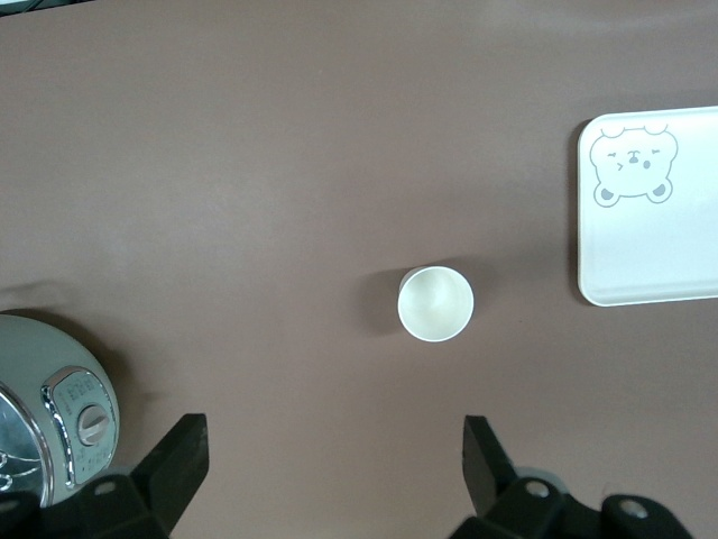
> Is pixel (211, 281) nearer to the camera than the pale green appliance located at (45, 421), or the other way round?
The pale green appliance located at (45, 421).
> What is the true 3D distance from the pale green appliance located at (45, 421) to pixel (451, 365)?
43.3 centimeters.
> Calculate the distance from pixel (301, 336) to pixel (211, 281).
12.5 centimeters.
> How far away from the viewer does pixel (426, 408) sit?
54.4 centimeters.
